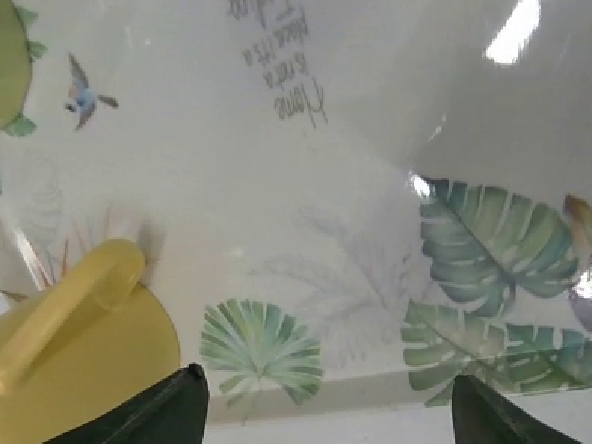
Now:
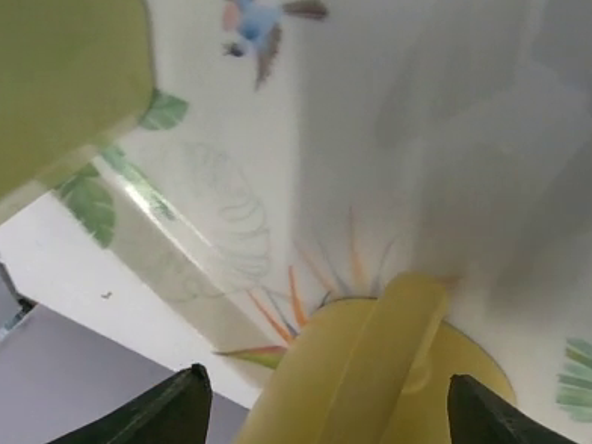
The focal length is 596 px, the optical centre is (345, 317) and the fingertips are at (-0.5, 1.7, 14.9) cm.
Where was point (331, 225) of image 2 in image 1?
[96, 217]
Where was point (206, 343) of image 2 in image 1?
out of view
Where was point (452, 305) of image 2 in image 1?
[151, 276]
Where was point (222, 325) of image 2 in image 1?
[9, 272]
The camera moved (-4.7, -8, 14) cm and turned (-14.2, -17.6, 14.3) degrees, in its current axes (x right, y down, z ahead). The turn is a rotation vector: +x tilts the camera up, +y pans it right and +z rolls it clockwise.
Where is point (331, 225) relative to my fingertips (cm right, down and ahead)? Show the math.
In image 1: (96, 217)
Lens distortion: small
Corrected for the turn = (96, 217) rotated by (14.2, 17.6, -14.3) degrees = (248, 114)
Disparity in y = 114 - 225 = -111 px
Pixels from centre = 114 - 317 = -203 px
Depth = (focal length · move down - pixels from centre · move ahead) / disparity = (596 · (-8) - (-203) · 14) / (-111) = (-4768 - (-2842)) / (-111) = -1926 / (-111) = 17.4 cm
Right of the camera = (x - centre x) · depth / focal length = (331 - 345) · 17.4 / 596 = -0.4 cm
Down from the camera = (y - centre y) · depth / focal length = (225 - 317) · 17.4 / 596 = -2.7 cm
From the fingertips = (right, down, depth) - fingertips = (-0.4, -2.7, 17.4) - (-0.5, 1.7, 14.9) = (0.1, -4.4, 2.5) cm
Between the fingers? no
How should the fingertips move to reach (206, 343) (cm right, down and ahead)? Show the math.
In image 1: out of view, so can't triangulate
Depth by eye ≈ 22.9 cm
Right of the camera = (x - centre x) · depth / focal length = (206 - 345) · 22.9 / 596 = -5.3 cm
Down from the camera = (y - centre y) · depth / focal length = (343 - 317) · 22.9 / 596 = 1.0 cm
From the fingertips = (right, down, depth) - fingertips = (-5.3, 1.0, 22.9) - (-0.5, 1.7, 14.9) = (-4.8, -0.7, 8.0) cm
Between the fingers? no
